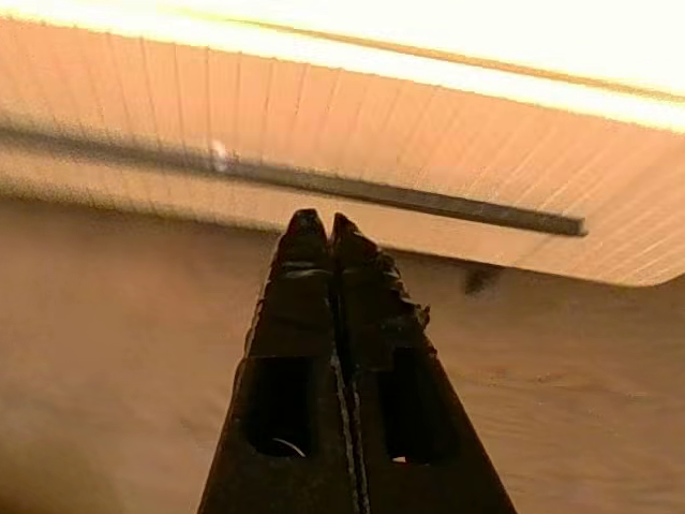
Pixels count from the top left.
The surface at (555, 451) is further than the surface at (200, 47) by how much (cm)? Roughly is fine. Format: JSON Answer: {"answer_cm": 36}
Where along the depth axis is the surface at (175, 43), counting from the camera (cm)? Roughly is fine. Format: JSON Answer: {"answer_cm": 44}
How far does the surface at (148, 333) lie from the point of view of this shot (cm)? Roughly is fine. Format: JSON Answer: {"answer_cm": 78}
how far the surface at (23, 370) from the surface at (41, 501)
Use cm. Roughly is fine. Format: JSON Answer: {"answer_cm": 15}
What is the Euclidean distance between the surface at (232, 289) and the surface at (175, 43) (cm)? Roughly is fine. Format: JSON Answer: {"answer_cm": 41}
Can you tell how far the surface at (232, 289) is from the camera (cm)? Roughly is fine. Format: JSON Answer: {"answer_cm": 80}
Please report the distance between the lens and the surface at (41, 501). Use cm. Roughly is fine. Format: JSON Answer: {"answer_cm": 70}
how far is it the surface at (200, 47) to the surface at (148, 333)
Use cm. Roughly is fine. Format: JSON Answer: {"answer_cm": 42}
